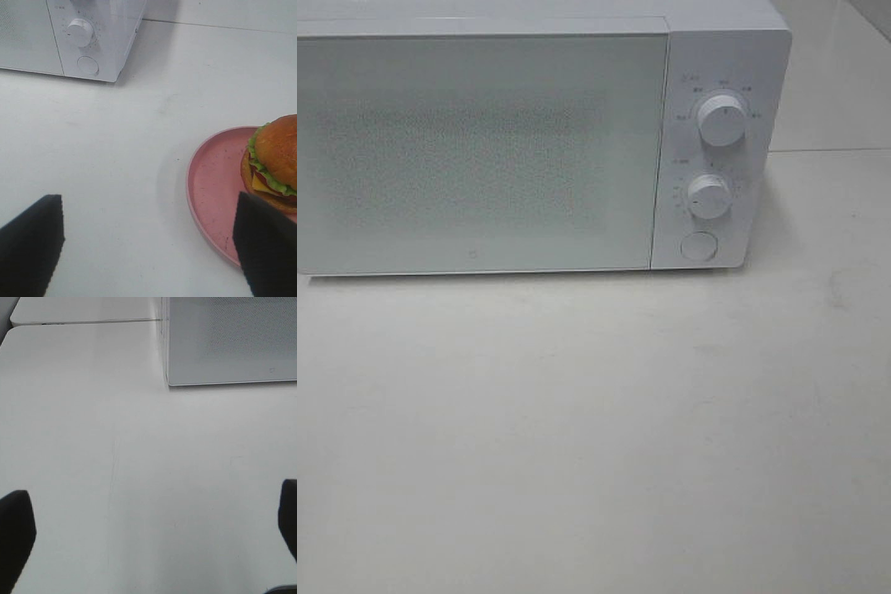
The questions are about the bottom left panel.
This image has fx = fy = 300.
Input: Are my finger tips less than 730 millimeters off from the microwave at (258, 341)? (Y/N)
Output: Y.
